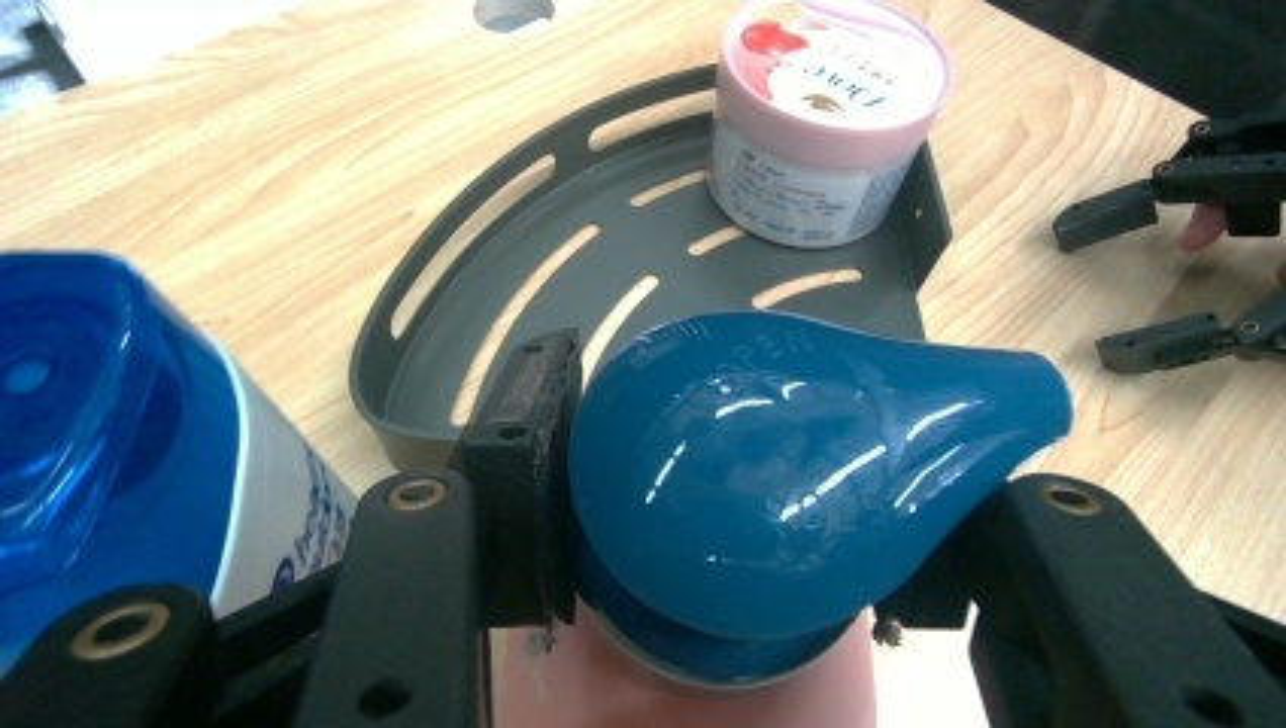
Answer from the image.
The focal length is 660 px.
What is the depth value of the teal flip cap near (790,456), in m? ~0.073m
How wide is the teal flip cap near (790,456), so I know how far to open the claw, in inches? ~2.0in
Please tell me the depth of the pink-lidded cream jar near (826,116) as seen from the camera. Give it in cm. ~25.3cm
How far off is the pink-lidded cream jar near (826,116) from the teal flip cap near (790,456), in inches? ~8.5in
